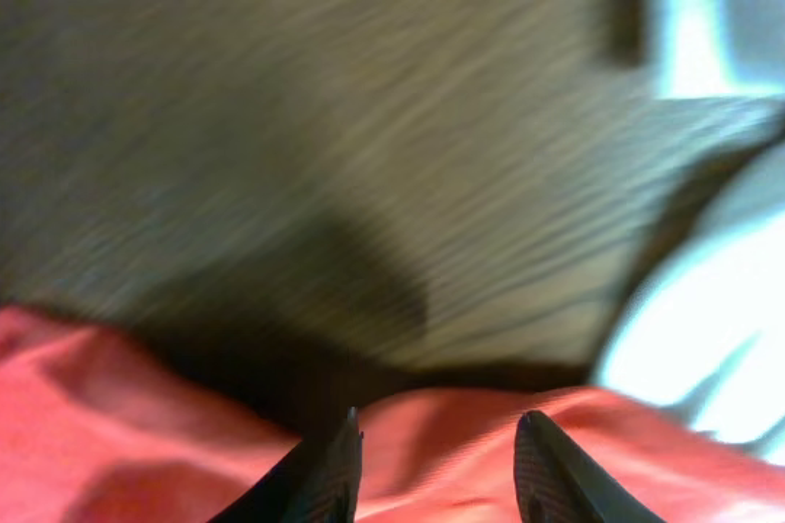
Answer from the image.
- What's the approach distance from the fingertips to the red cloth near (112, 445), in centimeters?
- 3.4 centimeters
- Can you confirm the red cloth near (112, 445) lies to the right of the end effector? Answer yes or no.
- no
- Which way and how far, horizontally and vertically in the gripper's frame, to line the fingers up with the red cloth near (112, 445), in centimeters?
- left 9.9 centimeters; down 3.9 centimeters
